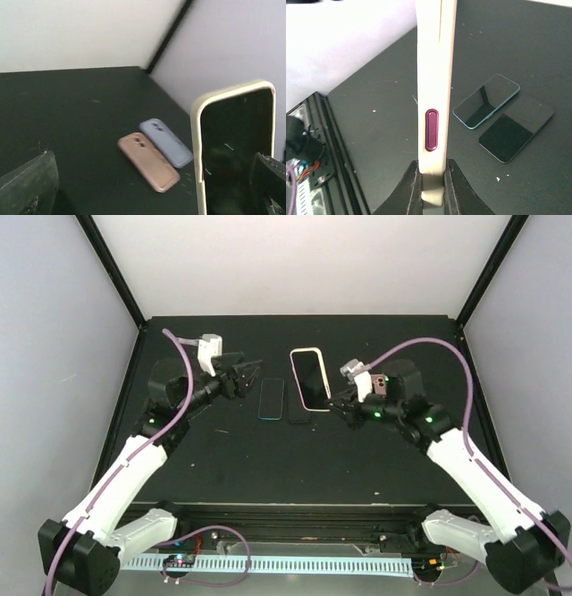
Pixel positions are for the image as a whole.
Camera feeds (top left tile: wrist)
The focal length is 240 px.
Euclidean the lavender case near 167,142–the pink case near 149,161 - 103 millimeters
